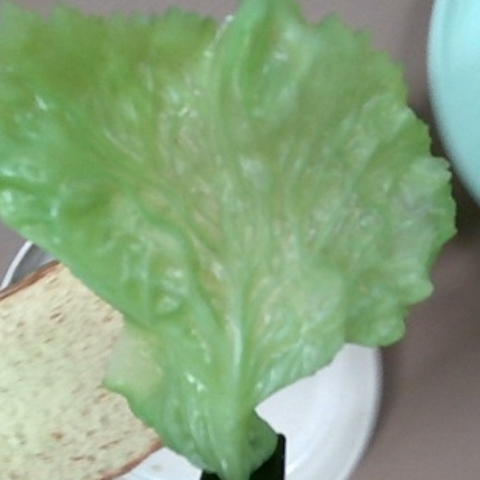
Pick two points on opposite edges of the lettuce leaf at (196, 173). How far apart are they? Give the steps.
Physical size ≈ 10.4 cm
Opposite edges: (28, 11), (376, 347)
Size in pixels = √((376 - 28)² + (347 - 11)²) = 484 px
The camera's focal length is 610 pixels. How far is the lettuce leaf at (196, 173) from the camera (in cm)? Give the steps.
Depth = focal length · physical size / size in pixels = 610 · 10.4 / 484 = 13.1 cm
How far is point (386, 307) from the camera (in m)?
0.138
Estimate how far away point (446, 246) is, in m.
0.301
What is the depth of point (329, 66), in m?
0.127
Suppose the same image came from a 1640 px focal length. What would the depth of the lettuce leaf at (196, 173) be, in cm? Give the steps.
Depth = focal length · physical size / size in pixels = 1640 · 10.4 / 484 = 35.2 cm
